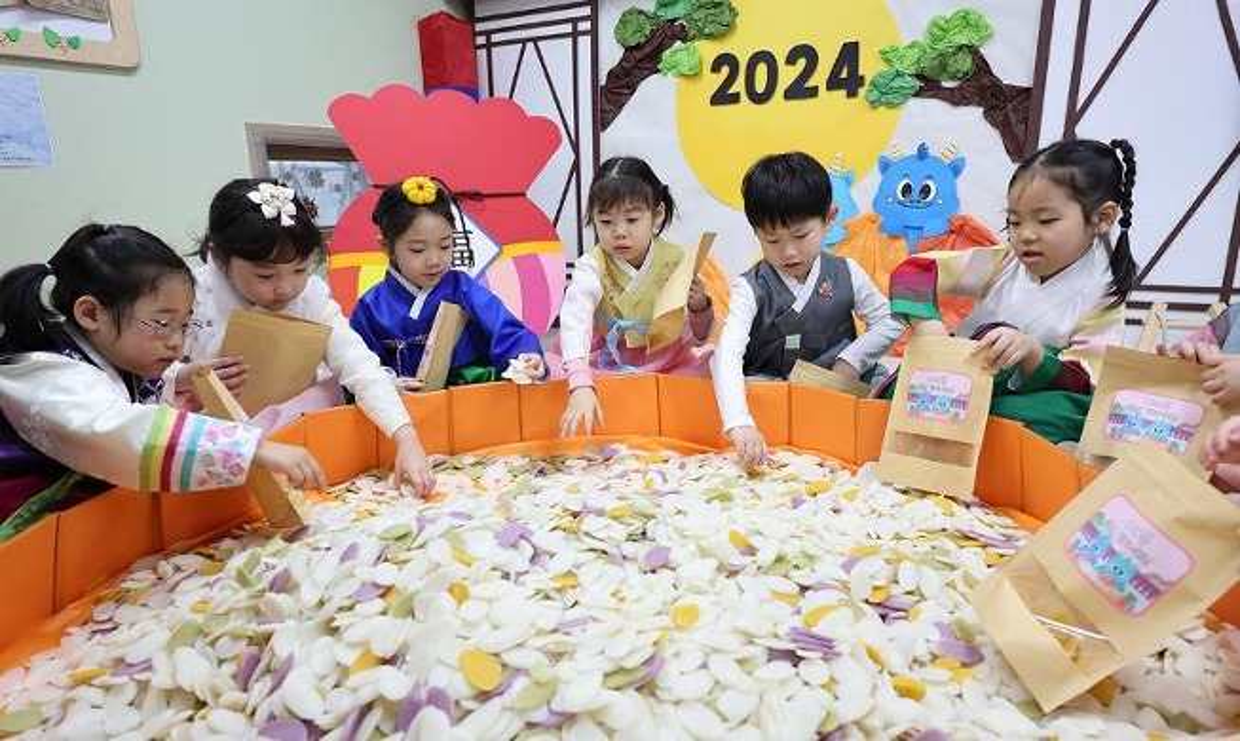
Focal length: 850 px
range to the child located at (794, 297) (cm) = 164.5
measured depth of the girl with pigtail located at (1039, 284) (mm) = 1446
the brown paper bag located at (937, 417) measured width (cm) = 15.0
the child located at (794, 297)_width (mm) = 303
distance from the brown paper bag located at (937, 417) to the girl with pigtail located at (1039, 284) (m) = 0.317
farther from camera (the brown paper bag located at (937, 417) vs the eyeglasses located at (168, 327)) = brown paper bag
